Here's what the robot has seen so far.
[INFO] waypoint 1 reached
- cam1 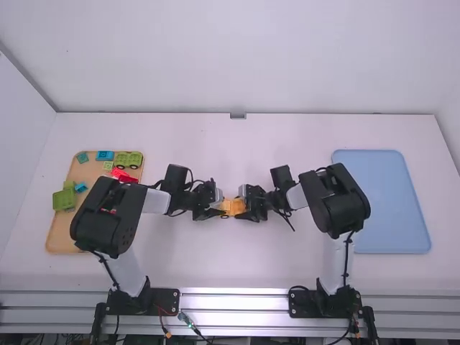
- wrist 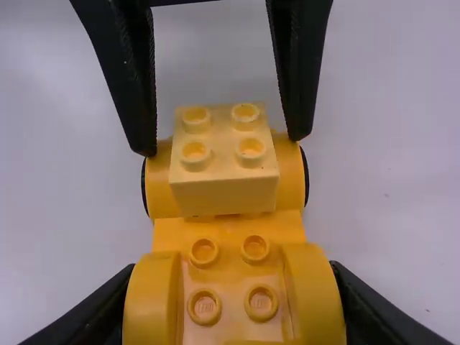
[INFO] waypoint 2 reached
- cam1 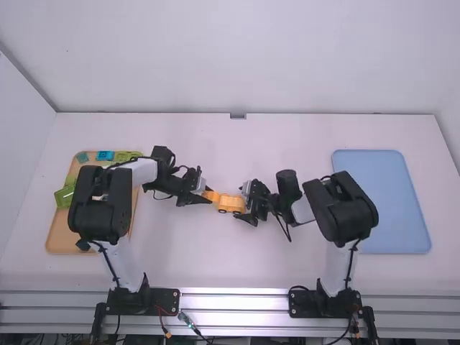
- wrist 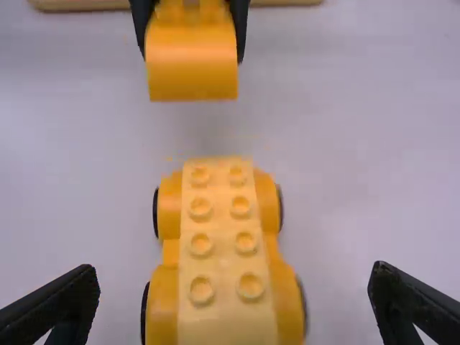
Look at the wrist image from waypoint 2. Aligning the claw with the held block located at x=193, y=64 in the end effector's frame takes 1.4 cm to the left and 6.5 cm up.
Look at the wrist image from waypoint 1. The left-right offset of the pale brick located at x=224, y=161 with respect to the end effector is 0.3 cm to the left.
